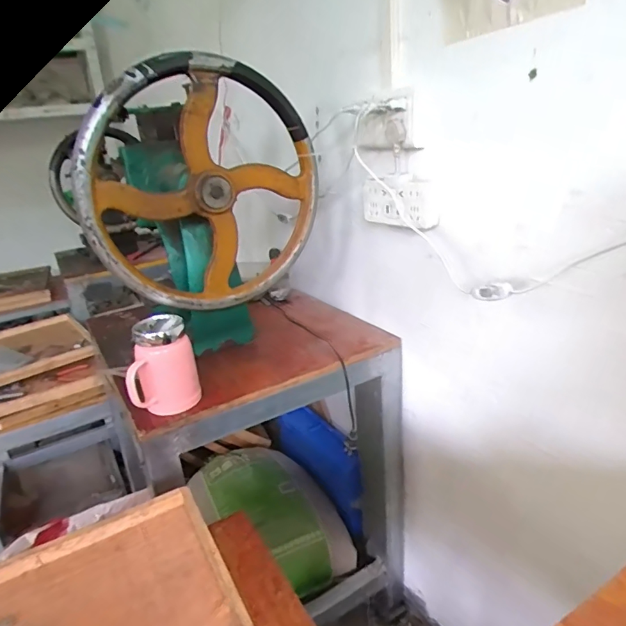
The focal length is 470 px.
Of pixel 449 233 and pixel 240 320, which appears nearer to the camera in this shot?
pixel 449 233

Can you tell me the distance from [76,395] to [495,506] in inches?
39.75

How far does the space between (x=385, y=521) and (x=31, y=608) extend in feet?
2.504

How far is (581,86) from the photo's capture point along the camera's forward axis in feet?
1.747

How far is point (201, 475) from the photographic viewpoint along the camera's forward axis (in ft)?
4.333

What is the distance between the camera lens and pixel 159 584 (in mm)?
538

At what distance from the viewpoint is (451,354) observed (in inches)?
31.74

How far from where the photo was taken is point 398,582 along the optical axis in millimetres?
1161

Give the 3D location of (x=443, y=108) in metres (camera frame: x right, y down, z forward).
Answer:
(0.196, -0.307, 0.711)

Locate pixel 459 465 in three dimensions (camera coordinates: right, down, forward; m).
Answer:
(0.297, 0.308, 0.957)

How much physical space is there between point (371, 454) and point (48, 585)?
693 mm

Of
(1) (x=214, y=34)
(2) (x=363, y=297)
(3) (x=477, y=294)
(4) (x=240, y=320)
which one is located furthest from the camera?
(1) (x=214, y=34)

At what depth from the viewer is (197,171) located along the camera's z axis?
741mm

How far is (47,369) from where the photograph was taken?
128.8 centimetres

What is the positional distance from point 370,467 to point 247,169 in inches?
28.26

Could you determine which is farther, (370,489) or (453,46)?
(370,489)

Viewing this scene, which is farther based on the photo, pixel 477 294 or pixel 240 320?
pixel 240 320

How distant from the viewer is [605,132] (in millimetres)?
524

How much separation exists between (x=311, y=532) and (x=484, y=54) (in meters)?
0.981

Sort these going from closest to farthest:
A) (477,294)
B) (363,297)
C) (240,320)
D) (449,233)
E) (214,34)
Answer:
(477,294), (449,233), (240,320), (363,297), (214,34)

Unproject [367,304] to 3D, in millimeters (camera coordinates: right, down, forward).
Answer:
(118, -17, 1018)

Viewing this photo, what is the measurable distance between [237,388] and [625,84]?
2.147 feet

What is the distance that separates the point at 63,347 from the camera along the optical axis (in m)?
1.501
